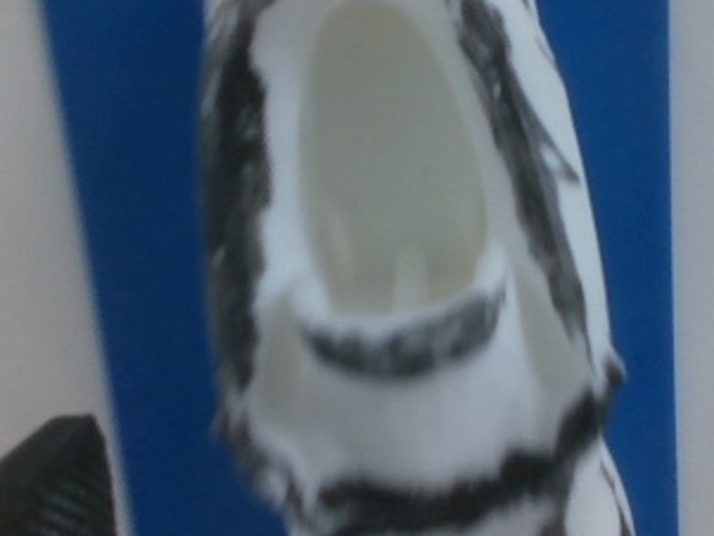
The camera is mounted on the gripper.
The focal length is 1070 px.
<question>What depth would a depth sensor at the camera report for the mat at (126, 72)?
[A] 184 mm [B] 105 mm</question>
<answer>[A]</answer>
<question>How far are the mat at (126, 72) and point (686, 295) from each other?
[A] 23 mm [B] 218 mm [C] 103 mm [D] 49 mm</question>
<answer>[C]</answer>
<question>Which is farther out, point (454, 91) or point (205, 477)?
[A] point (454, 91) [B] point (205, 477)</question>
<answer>[B]</answer>
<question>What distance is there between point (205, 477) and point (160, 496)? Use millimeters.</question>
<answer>9 mm</answer>
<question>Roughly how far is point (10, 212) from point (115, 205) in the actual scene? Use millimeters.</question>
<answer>19 mm</answer>
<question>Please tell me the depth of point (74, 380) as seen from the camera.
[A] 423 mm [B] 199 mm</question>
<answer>[B]</answer>
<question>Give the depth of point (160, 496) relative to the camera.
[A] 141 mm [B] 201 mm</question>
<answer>[B]</answer>
